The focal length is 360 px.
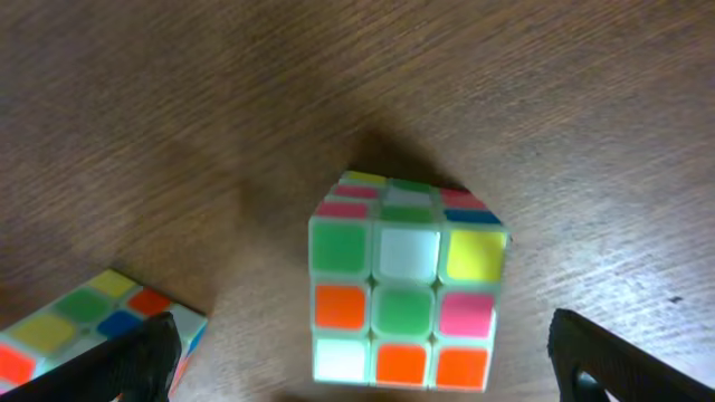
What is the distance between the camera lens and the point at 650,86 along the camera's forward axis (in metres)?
0.137

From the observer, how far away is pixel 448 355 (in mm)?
112

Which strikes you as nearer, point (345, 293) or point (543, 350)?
point (345, 293)

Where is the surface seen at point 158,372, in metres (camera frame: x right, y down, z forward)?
(-0.047, 0.041, 0.086)

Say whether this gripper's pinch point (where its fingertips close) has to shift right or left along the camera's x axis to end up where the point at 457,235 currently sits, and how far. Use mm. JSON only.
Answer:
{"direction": "right", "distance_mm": 29}

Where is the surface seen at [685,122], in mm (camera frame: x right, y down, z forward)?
(129, -30, 140)

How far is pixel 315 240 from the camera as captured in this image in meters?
0.105

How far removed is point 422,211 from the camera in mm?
114

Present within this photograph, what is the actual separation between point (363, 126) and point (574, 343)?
10.3cm

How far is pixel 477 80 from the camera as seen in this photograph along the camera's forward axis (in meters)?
0.142

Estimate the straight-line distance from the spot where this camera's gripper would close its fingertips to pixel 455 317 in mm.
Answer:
33

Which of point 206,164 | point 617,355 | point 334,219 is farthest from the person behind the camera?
point 206,164

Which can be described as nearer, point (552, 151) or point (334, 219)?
point (334, 219)

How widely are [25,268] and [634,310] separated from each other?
11.64 inches

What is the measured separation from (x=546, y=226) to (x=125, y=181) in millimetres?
189

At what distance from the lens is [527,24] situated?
0.135 m

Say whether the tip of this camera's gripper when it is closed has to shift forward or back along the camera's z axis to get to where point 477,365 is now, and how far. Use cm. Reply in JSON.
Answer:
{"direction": "forward", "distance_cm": 1.8}

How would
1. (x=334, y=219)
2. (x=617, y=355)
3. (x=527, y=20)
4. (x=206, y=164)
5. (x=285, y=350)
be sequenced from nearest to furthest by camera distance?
(x=617, y=355), (x=334, y=219), (x=527, y=20), (x=206, y=164), (x=285, y=350)

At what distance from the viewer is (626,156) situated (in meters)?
0.145

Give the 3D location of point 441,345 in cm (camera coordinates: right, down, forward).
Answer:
(2.7, 4.5, 11.1)

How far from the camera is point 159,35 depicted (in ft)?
0.482

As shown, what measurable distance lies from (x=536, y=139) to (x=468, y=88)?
3.5 cm

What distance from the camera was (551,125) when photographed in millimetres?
144

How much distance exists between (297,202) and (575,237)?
122mm

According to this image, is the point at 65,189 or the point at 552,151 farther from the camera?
the point at 65,189

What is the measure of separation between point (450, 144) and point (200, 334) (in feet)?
0.489

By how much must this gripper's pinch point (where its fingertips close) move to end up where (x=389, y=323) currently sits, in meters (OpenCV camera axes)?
(0.011, 0.003, 0.016)
